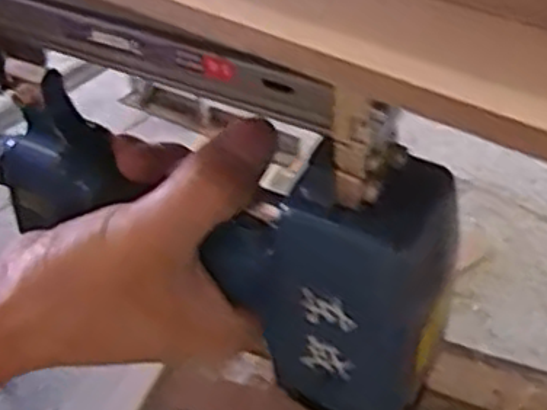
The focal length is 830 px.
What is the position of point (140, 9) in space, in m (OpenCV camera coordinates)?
(-0.045, -0.066, 0.277)

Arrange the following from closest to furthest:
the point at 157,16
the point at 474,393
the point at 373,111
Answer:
the point at 373,111 < the point at 157,16 < the point at 474,393

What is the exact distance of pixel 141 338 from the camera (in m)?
0.327

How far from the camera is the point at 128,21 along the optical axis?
0.280 metres

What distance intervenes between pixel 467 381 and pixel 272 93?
438 mm

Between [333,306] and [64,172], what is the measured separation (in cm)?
14.0

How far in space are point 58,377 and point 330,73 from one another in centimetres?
114.1

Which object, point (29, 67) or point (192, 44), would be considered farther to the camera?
point (29, 67)

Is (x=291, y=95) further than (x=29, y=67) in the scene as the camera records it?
No

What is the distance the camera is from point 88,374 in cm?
128.0

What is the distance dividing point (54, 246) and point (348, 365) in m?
0.122

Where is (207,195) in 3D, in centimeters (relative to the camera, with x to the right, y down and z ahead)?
(-2.4, -0.3, 30.2)

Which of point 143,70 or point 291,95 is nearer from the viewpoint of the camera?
point 291,95

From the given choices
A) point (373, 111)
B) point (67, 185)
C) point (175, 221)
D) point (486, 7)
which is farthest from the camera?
point (67, 185)

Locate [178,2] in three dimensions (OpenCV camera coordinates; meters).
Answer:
(-0.031, -0.066, 0.267)

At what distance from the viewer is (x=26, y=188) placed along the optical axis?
1.188 feet

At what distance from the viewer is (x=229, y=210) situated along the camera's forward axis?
30.3 cm

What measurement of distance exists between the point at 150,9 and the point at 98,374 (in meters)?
1.076

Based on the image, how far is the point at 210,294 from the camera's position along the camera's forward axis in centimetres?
33.2

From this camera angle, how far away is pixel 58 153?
35.1 cm

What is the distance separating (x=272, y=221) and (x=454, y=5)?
12.5 cm

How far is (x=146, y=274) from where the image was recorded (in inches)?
12.23

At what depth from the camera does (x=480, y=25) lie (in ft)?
0.677
